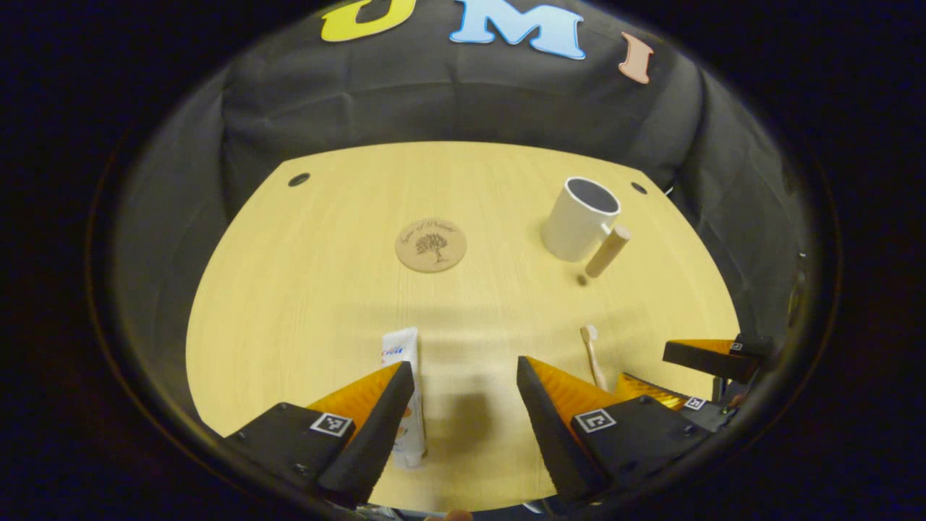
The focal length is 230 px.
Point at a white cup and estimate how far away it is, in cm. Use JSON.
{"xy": [587, 208], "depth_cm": 23.9}
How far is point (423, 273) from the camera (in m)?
0.29
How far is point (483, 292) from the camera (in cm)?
27.9
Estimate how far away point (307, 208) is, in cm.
36.6
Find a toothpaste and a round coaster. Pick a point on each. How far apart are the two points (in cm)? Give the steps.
Toothpaste: pixel (400, 341), depth ≈ 22.4 cm
Round coaster: pixel (432, 239), depth ≈ 32.5 cm
Offset across the image ≈ 13.3 cm
Depth offset = 32.5 - 22.4 = 10.1 cm
Straight-line distance = √(offset across the image² + depth offset²) = √(13.3² + 10.1²) = 16.7 cm
